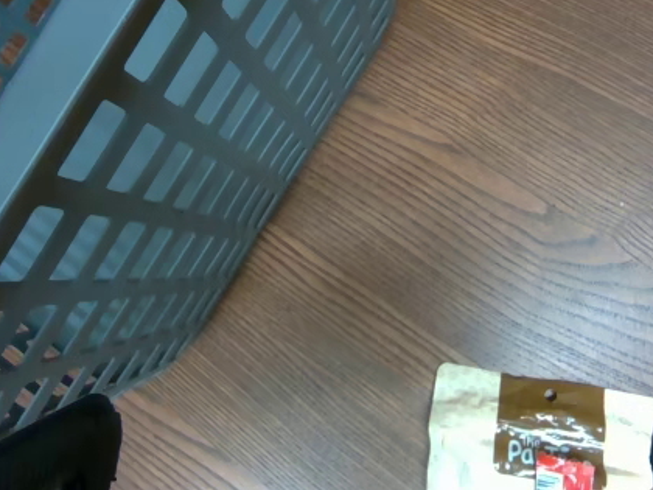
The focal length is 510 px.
Alignment to the grey plastic lattice basket @ (148, 114), two components please: lateral and vertical. Reply in plain English. Answer: 3.0 inches left and 1.5 inches up should do it.
Along the direction of approach, how far does the grey plastic lattice basket @ (148, 114) lie ahead of the tips? Reply in plain English. Answer: 3.8 inches.
